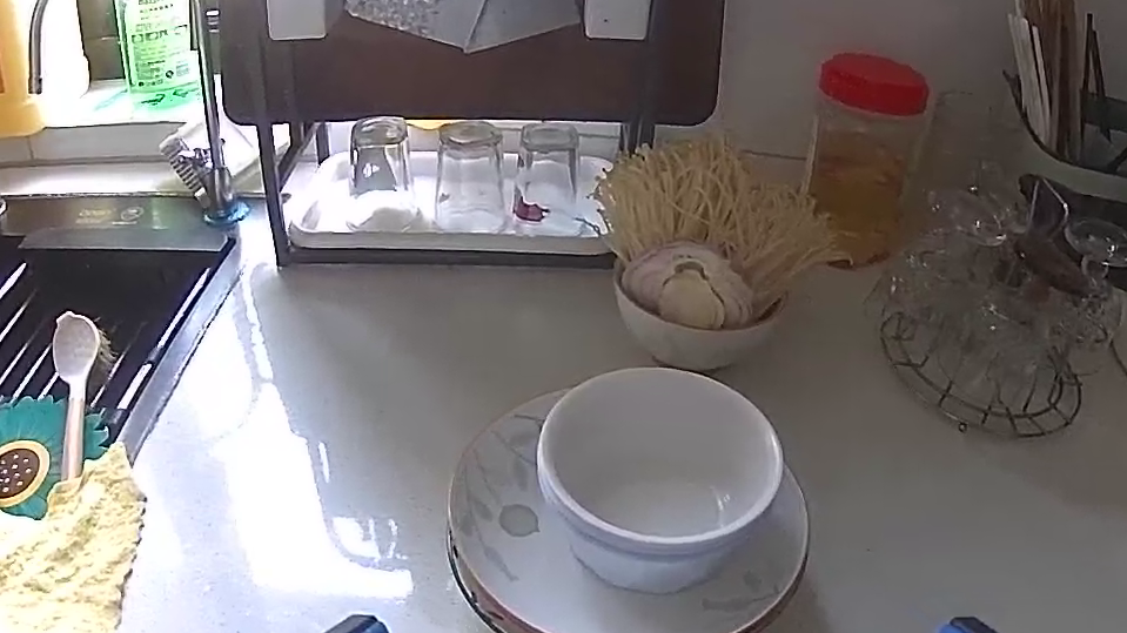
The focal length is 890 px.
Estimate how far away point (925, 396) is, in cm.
62.9
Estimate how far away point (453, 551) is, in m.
0.429
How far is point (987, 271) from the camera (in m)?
0.562
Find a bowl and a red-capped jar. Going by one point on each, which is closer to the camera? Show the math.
Bowl: pixel (657, 466), depth ≈ 49.7 cm
Red-capped jar: pixel (873, 101), depth ≈ 66.6 cm
Compare the depths: 49.7 < 66.6
Closer to the camera: bowl
